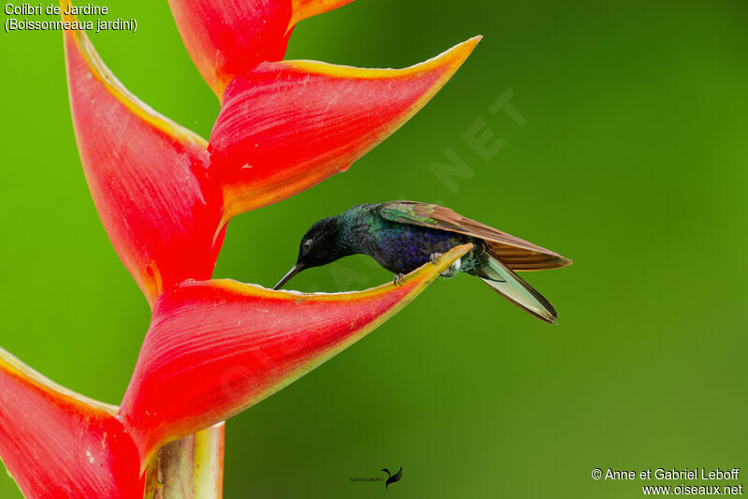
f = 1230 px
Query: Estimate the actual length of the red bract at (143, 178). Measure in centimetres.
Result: 9.6 cm
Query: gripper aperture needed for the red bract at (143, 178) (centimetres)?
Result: 4.1 cm
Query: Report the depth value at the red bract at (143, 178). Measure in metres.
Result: 0.412 m
